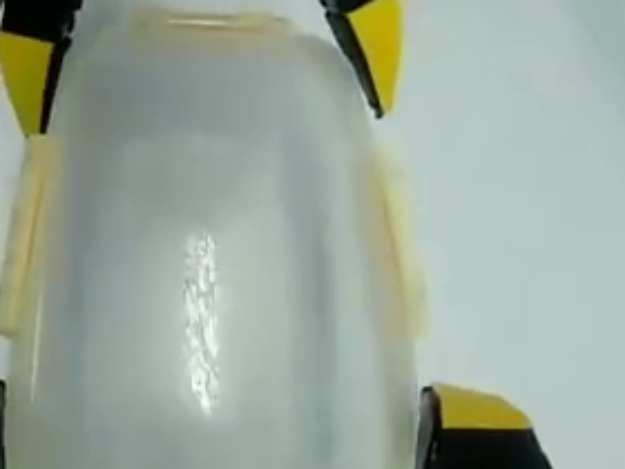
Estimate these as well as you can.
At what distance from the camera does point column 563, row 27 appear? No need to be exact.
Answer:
The distance from the camera to point column 563, row 27 is 39 cm.
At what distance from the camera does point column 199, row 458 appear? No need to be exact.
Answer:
The distance from the camera to point column 199, row 458 is 15 cm.
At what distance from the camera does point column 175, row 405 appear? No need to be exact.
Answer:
The distance from the camera to point column 175, row 405 is 15 cm.
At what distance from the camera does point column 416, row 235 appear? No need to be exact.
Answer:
The distance from the camera to point column 416, row 235 is 24 cm.
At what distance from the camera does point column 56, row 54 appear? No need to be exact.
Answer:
The distance from the camera to point column 56, row 54 is 13 cm.
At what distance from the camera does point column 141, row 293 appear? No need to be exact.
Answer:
The distance from the camera to point column 141, row 293 is 17 cm.
